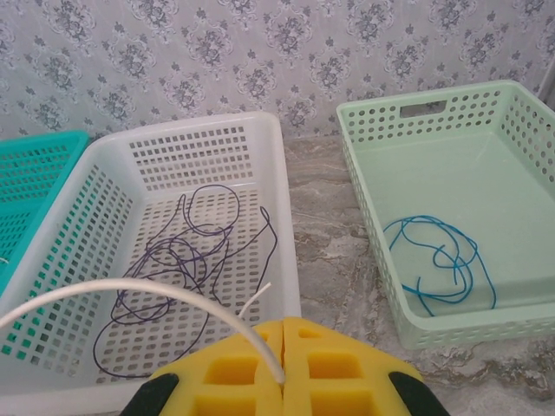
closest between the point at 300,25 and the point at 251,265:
The point at 251,265
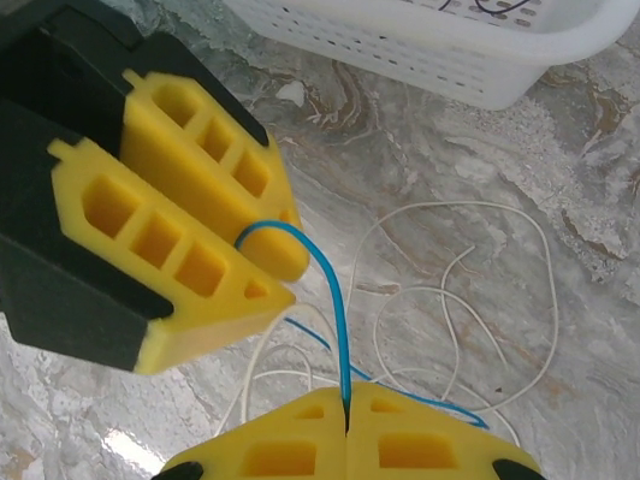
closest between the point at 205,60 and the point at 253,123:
The point at 253,123
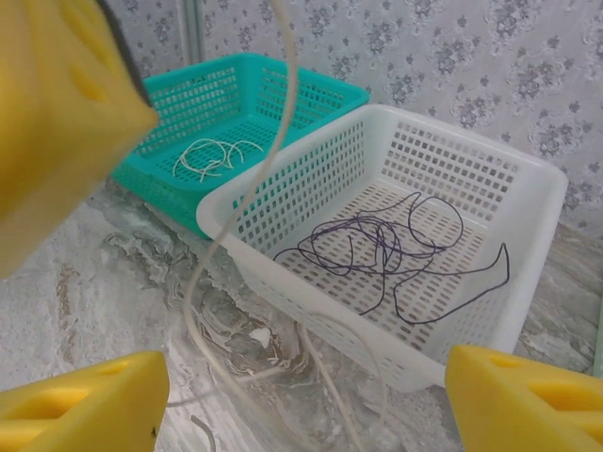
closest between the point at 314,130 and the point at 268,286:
The point at 268,286
